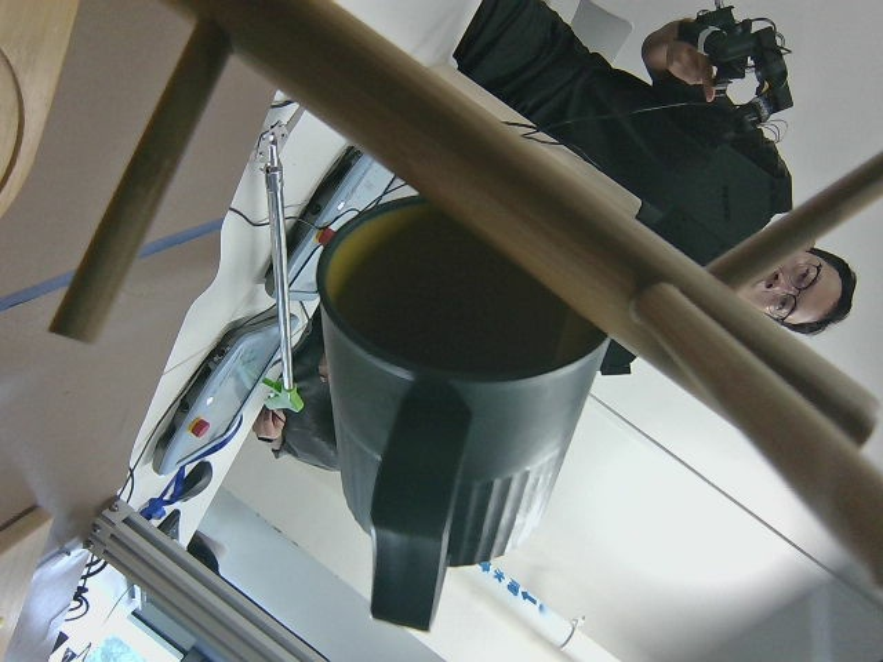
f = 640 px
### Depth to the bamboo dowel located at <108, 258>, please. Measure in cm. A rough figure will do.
13 centimetres

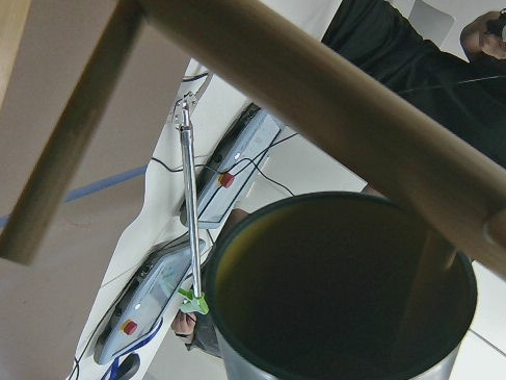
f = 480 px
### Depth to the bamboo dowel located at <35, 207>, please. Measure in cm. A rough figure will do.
12 centimetres

